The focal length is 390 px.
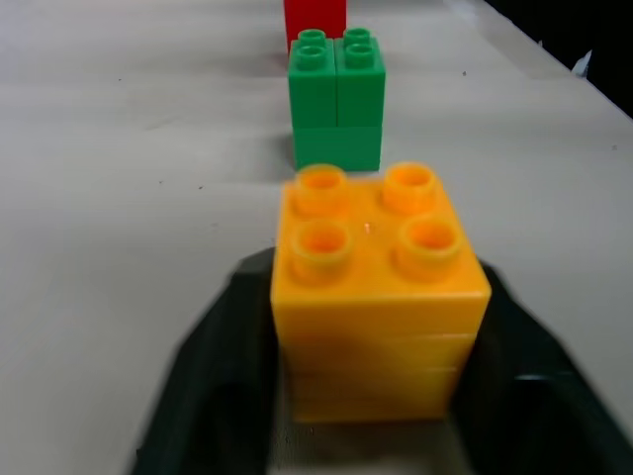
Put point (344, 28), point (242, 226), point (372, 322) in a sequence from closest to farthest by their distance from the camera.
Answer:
1. point (372, 322)
2. point (242, 226)
3. point (344, 28)

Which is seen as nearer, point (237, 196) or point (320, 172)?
point (320, 172)

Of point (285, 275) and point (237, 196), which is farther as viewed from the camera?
point (237, 196)

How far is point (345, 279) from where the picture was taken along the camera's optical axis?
0.061 m

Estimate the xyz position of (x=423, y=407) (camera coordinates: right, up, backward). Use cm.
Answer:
(2.1, -3.2, -7.4)

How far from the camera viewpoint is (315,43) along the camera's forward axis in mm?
130

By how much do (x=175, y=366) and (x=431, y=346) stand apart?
42mm

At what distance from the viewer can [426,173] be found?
74 mm

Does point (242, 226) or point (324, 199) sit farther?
point (242, 226)

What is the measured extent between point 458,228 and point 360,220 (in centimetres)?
1.7

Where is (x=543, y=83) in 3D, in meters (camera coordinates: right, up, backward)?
(0.114, 0.079, -0.194)

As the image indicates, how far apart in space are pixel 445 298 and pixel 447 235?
11mm

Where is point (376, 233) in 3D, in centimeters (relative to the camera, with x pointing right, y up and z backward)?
(1.0, 0.1, -6.8)

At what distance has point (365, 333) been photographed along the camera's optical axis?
0.063 meters

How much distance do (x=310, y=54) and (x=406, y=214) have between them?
8.2 centimetres

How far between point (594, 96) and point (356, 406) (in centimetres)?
19.1

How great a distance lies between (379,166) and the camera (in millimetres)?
140

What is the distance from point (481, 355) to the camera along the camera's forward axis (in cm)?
6.4

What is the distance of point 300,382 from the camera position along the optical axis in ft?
0.232

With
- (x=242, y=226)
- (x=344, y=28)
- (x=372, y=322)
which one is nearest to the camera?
(x=372, y=322)

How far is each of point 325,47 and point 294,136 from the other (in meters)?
0.033

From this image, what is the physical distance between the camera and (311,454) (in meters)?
0.070

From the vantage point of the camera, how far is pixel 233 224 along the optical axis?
0.123 m
